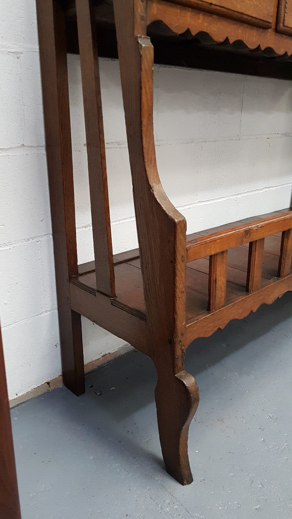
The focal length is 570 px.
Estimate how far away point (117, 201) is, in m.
1.485
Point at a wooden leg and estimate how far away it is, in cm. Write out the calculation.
Location: (176, 420)
Endpoints: (170, 372), (177, 480)
Apparent span = √((177 - 170)² + (480 - 372)²) = 108 px
Real span ≈ 22.0 cm
Depth = focal length × real span / apparent span = 570 × 22.0 / 108 = 116.1 cm
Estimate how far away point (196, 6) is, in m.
1.076
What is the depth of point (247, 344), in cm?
168.2
